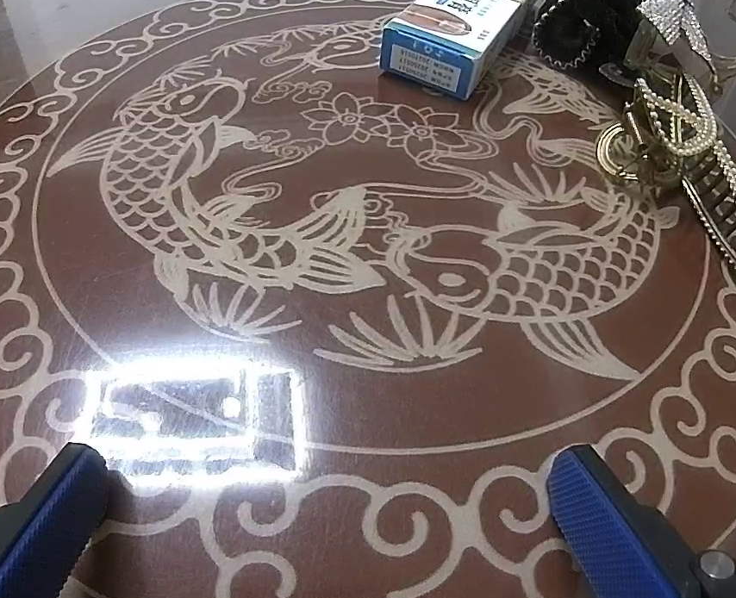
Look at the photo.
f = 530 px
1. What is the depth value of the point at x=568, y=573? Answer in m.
0.104
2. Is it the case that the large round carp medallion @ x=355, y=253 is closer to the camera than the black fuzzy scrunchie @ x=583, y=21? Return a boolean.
true
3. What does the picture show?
It shows a gripper over a shiny brown surface patterned with carp, with a small box and some hair or jewellery accessories near the far edge.
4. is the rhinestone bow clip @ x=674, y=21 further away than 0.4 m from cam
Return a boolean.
false
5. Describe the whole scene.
A glossy brown surface is decorated with pale carp, flowers and swirling scrolls, and a bright light reflects off its left side. A small blue and white box sits near the top, with a fuzzy black item, pearl strands and sparkly accessories at the upper right. Two blue and black gripper jaws reach in from the bottom corners.
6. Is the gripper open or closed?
The gripper is open, with its two jaws wide apart.
